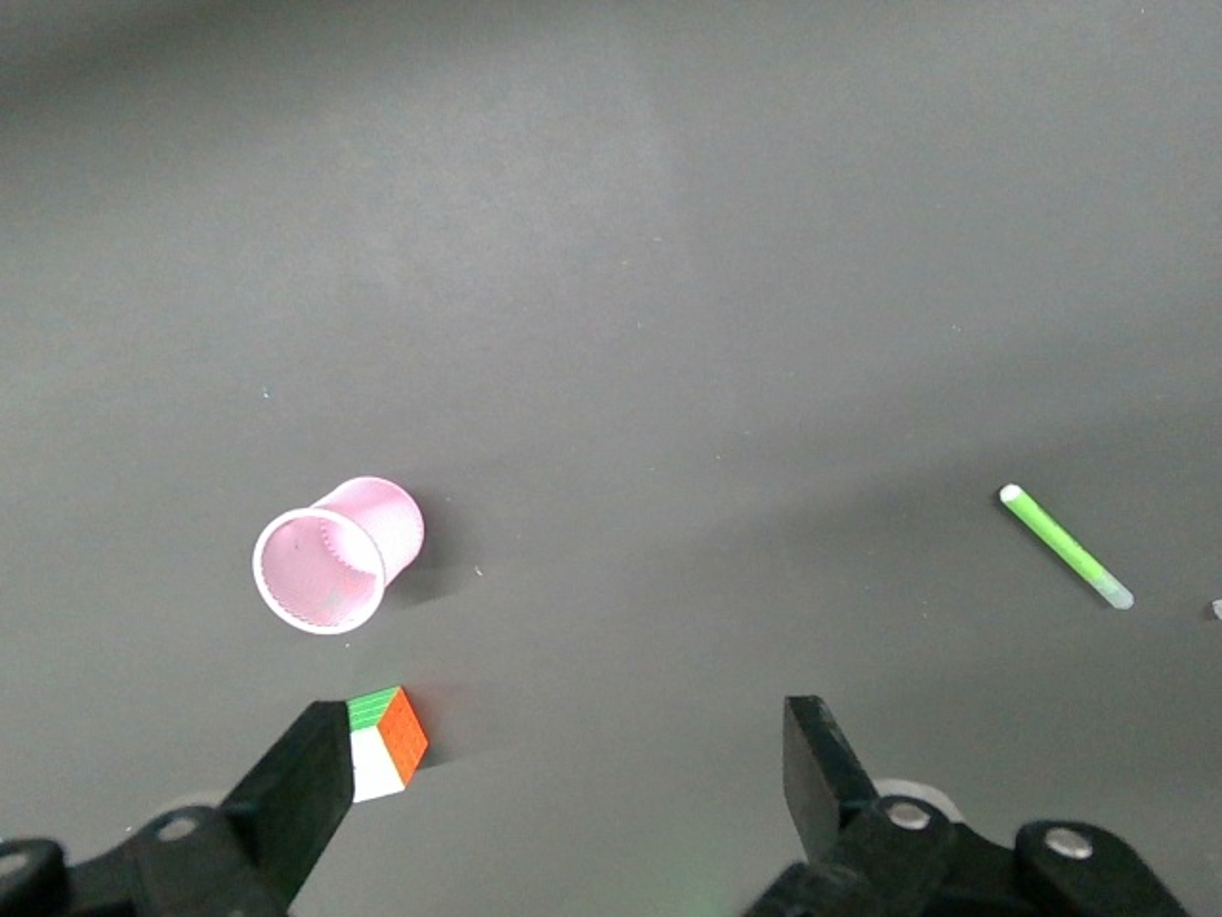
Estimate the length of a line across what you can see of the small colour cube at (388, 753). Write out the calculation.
Physical size ≈ 7.9 cm
Endpoints: (385, 691), (391, 794)
Size in pixels = √((391 − 385)² + (794 − 691)²) = 103 px
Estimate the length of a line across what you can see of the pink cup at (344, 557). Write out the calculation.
Physical size ≈ 12.0 cm
Endpoints: (263, 598), (420, 520)
Size in pixels = √((420 − 263)² + (598 − 520)²) = 175 px
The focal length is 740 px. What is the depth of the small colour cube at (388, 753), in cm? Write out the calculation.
Distance = focal length × physical size / size in pixels = 740 × 7.9 / 103 = 56.8 cm
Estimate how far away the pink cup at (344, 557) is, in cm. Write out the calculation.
Distance = focal length × physical size / size in pixels = 740 × 12.0 / 175 = 50.7 cm
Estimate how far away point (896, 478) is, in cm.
54.3
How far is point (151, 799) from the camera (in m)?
0.659
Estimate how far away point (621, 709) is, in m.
0.606
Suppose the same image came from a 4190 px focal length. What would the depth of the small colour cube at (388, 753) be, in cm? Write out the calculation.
Distance = focal length × physical size / size in pixels = 4190 × 7.9 / 103 = 321.4 cm
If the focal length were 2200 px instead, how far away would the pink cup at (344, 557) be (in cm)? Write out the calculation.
Distance = focal length × physical size / size in pixels = 2200 × 12.0 / 175 = 150.9 cm
